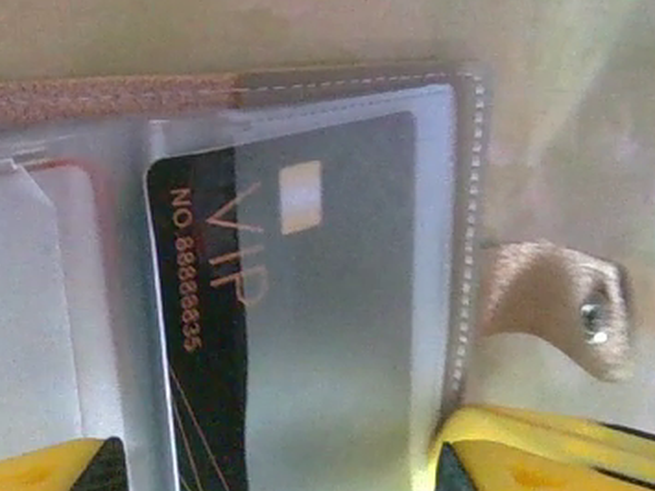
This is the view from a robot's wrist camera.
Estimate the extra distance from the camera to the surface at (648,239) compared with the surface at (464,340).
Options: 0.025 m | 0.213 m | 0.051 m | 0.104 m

0.051 m

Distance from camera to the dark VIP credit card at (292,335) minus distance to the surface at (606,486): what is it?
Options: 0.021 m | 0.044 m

0.044 m

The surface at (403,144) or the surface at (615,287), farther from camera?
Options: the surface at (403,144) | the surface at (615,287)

the surface at (615,287)

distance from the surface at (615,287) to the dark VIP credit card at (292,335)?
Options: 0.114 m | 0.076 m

0.114 m

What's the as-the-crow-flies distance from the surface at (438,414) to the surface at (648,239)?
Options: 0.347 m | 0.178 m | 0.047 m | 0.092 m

0.092 m

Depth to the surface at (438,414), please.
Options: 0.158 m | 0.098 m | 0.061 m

0.158 m

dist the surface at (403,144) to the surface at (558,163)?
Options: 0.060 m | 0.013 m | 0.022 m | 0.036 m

0.060 m

